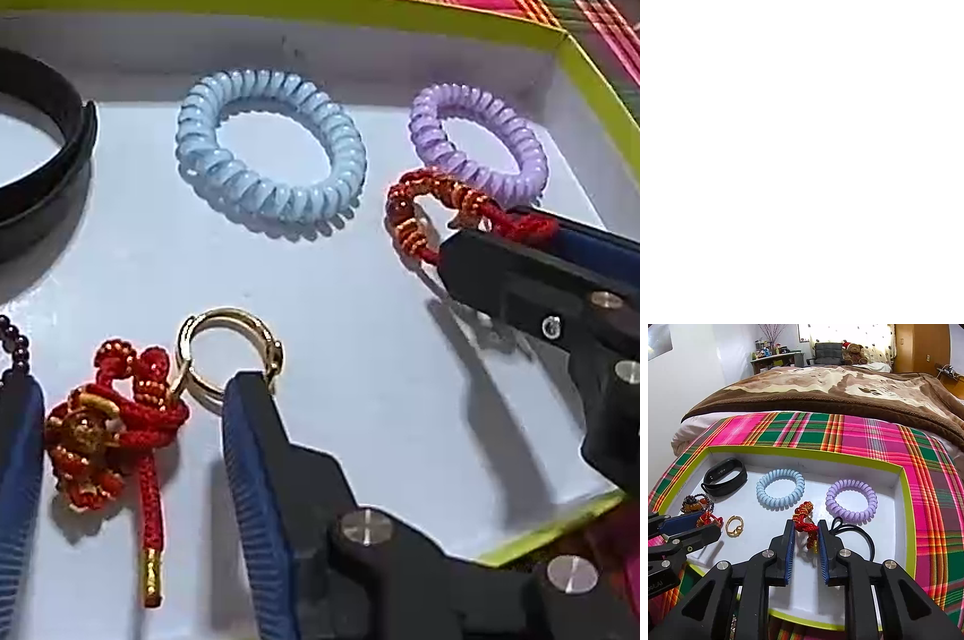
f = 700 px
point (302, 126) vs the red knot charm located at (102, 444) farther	point (302, 126)
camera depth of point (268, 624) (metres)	0.082
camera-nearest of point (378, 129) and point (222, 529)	point (222, 529)
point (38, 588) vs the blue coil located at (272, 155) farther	blue coil located at (272, 155)
